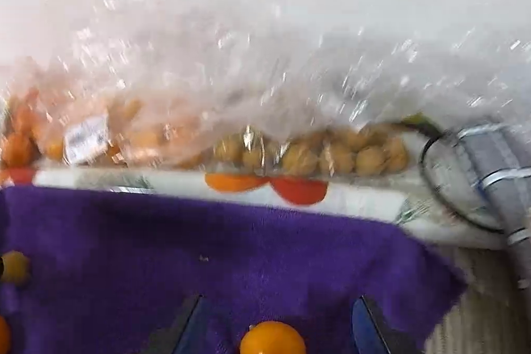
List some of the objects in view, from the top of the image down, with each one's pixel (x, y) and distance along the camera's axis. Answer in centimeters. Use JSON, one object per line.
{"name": "orange fruit", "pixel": [24, 119], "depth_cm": 24.1}
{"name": "orange fruit", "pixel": [17, 150], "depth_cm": 23.6}
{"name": "brown round fruit", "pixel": [370, 160], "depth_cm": 23.4}
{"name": "brown round fruit", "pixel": [298, 160], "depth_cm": 23.1}
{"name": "yellow-green fruit", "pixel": [16, 264], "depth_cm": 18.4}

